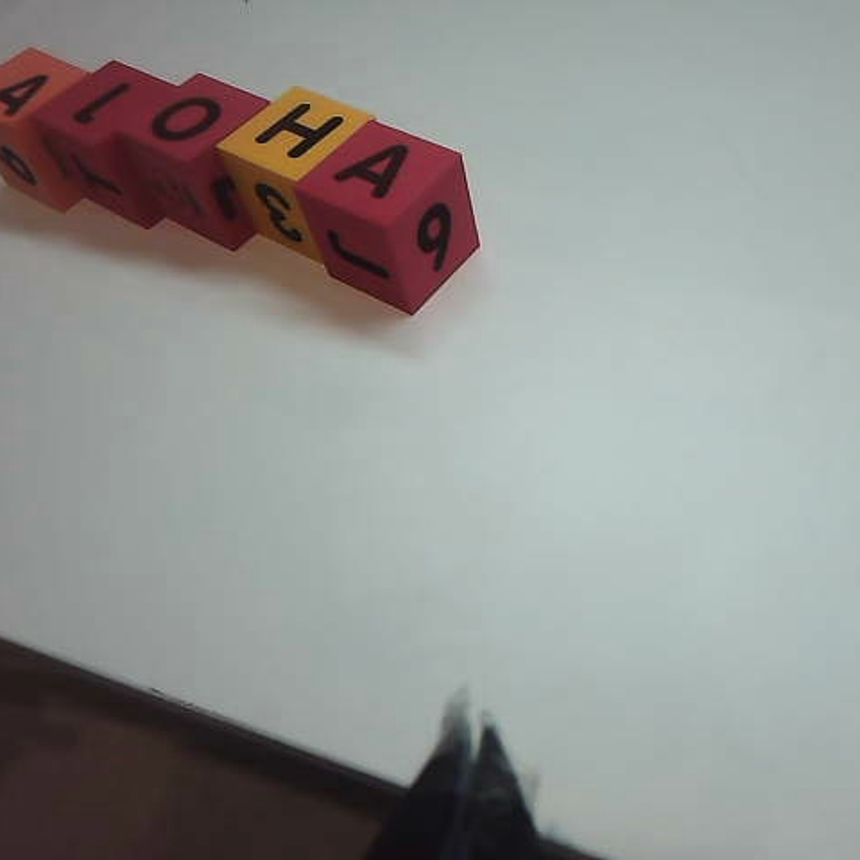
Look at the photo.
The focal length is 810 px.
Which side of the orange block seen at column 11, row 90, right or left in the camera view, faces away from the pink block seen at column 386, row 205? left
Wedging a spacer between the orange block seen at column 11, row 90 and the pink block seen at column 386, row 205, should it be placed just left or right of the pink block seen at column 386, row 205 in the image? left
